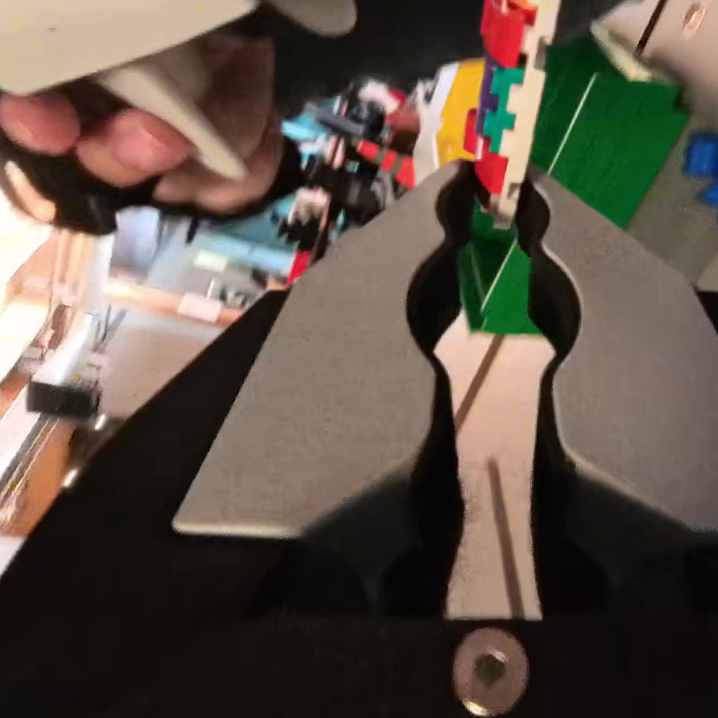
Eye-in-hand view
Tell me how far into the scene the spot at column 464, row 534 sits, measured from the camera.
31.5 in
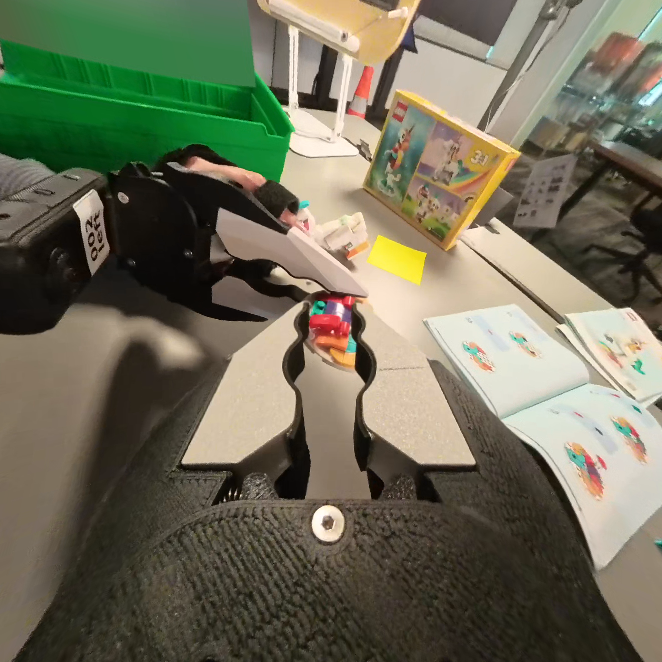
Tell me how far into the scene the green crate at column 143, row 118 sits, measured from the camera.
10.1 in
